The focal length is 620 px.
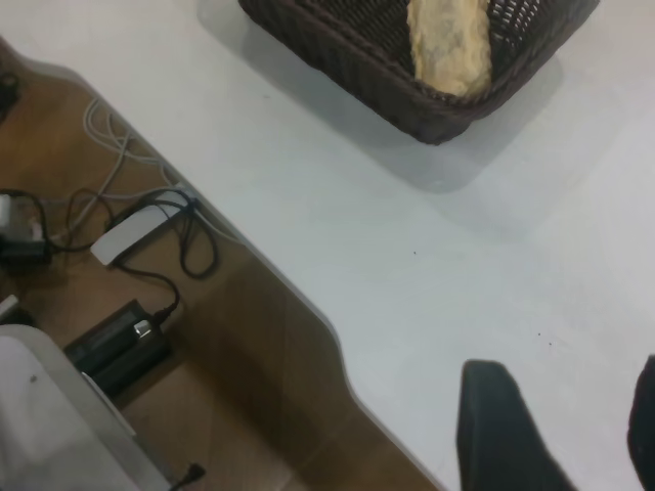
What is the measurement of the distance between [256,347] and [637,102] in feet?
2.974

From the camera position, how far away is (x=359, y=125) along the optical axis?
518 mm

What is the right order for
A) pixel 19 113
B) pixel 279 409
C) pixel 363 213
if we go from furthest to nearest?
1. pixel 19 113
2. pixel 279 409
3. pixel 363 213

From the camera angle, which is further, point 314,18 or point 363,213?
point 363,213

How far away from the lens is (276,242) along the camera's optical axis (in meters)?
0.468

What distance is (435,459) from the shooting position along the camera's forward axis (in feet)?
1.330

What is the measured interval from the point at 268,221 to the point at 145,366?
89.2cm

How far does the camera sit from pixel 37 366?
2.351ft

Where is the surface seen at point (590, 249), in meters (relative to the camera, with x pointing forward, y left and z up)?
(0.475, -0.203, 0.001)

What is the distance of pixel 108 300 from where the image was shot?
134.6cm

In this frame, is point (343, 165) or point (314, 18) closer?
point (314, 18)

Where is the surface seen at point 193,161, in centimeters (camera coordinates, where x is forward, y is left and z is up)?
(49.8, 10.2, 7.2)

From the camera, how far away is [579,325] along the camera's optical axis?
448 millimetres

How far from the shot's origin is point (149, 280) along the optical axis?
4.480 ft

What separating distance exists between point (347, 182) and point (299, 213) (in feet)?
0.155

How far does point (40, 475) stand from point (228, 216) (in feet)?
1.298

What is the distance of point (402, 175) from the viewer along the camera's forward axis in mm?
498

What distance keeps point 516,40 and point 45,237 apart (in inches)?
46.30

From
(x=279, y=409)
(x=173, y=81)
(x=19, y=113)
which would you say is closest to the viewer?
(x=173, y=81)

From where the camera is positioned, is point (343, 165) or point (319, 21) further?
point (343, 165)

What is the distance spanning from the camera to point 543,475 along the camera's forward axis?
8.6 centimetres

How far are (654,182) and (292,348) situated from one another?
34.56 inches

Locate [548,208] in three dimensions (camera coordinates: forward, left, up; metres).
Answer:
(0.490, -0.177, 0.033)
